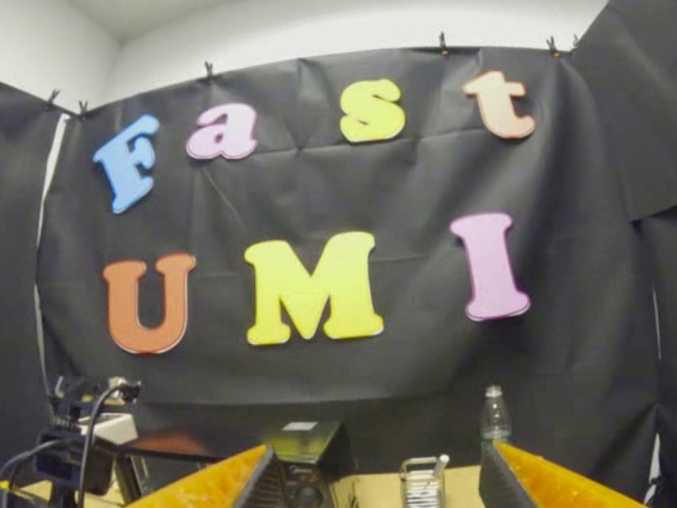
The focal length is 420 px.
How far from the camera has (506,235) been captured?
39.02 inches

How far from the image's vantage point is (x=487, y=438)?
66.3cm

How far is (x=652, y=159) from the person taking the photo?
2.528ft

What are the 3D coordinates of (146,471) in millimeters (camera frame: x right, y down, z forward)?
(-320, 380, 507)

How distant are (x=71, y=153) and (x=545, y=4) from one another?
2.475 metres

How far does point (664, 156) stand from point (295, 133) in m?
1.053

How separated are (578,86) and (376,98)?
66.8cm

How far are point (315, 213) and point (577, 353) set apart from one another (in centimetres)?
82.2

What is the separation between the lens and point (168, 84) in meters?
1.490

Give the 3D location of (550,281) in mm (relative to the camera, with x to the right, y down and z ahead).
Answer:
(545, 70, 943)

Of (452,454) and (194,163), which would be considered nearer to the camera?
(452,454)

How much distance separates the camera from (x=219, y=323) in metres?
1.058

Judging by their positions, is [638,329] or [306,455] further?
[638,329]

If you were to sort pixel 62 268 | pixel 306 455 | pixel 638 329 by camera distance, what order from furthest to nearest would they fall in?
1. pixel 62 268
2. pixel 638 329
3. pixel 306 455

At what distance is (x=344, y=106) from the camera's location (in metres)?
1.237

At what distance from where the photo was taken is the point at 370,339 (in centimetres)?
99.4

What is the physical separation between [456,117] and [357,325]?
2.515ft

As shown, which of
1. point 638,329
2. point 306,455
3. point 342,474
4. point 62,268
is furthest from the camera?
point 62,268

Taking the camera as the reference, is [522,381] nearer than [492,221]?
Yes

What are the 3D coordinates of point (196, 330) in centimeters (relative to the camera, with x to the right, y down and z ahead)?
(-39.8, 23.2, 105.8)

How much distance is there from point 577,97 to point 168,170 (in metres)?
1.351

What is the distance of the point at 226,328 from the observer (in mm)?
1053

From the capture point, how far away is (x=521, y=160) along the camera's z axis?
1.044 metres
